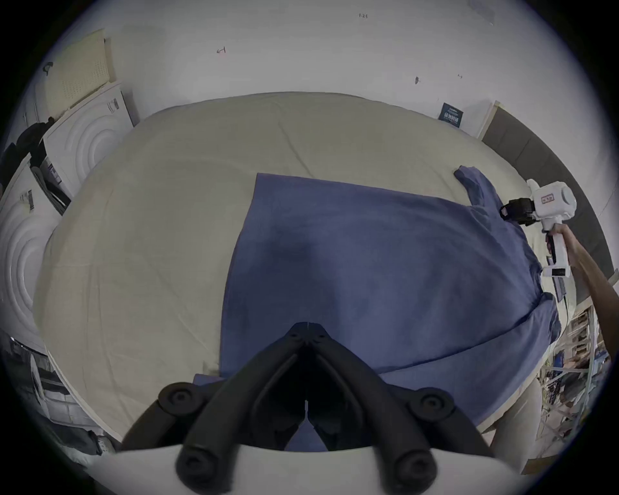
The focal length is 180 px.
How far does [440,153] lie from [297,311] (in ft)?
1.787

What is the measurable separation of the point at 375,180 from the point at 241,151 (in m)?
0.238

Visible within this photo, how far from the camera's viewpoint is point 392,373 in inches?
5.28

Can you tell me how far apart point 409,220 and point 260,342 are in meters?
0.230

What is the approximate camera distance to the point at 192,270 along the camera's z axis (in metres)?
0.174

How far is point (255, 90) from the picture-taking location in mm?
638

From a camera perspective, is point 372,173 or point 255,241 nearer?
point 255,241

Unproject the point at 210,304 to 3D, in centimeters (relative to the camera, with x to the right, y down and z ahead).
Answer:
(-9.8, 5.5, 15.9)

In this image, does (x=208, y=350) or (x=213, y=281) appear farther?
(x=213, y=281)

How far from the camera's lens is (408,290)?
0.579 ft

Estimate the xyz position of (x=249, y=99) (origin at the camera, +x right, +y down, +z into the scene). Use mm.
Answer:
(-235, -583, 536)

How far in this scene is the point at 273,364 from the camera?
6.6cm

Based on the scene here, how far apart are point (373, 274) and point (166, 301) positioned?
22.6cm

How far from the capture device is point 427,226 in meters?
0.221

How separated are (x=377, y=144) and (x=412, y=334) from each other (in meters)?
0.371

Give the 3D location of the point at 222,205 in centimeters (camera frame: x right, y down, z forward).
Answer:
(-11.5, -5.7, 21.9)

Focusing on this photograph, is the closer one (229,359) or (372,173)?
(229,359)

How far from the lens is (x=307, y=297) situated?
16.7 cm

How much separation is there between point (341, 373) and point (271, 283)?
12.3cm

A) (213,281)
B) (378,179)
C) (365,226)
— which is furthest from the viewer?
(378,179)

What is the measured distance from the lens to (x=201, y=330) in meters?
0.146

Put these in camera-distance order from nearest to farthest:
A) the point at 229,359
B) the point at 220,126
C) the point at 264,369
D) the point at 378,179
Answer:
the point at 264,369
the point at 229,359
the point at 378,179
the point at 220,126

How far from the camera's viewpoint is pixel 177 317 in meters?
0.148
